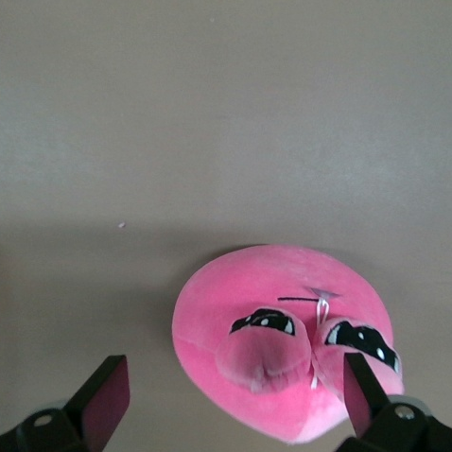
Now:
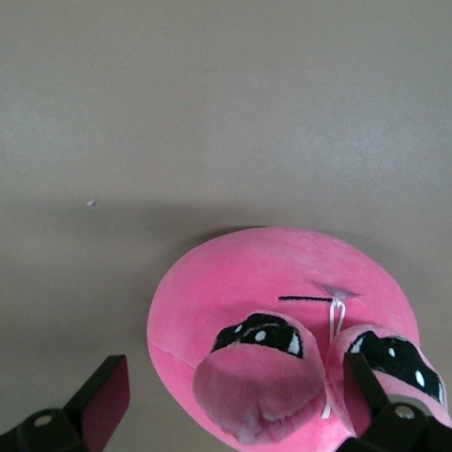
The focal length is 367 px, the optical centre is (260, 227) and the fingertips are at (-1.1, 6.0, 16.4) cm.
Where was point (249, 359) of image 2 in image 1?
[257, 336]
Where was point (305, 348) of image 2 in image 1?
[297, 330]
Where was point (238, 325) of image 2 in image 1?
[248, 316]
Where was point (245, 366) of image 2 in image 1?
[254, 340]
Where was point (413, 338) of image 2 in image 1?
[385, 332]
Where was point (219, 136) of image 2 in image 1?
[229, 170]
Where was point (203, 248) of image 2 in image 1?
[217, 261]
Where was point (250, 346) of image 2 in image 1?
[257, 328]
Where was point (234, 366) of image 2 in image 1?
[246, 341]
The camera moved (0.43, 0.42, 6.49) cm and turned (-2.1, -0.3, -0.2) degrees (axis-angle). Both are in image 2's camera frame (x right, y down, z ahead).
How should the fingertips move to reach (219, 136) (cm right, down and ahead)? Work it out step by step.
Match in image 1: (229, 170)
Lens distortion: small
With the camera's turn undone = (229, 170) rotated by (2.1, 0.3, 0.2) degrees = (231, 156)
Shift in y = 156 − 136 = 20 px
Pixels from centre = 156 − 227 = -71 px
Depth = (focal length × move down − pixels from centre × move ahead) ÷ shift = (367 × 0.42 − (-71) × 6.49) ÷ 20 = (154.14 − (-460.79)) ÷ 20 = 614.93 ÷ 20 = 30.7 cm
Right of the camera = (x − centre x) × depth ÷ focal length = (219 − 260) × 30.7 ÷ 367 = -3.4 cm
Down from the camera = (y − centre y) × depth ÷ focal length = (136 − 227) × 30.7 ÷ 367 = -7.6 cm
From the fingertips = (right, down, depth) − fingertips = (-3.4, -7.6, 30.7) − (-1.1, 6.0, 16.4) = (-2.3, -13.6, 14.3) cm
Between the fingers? no
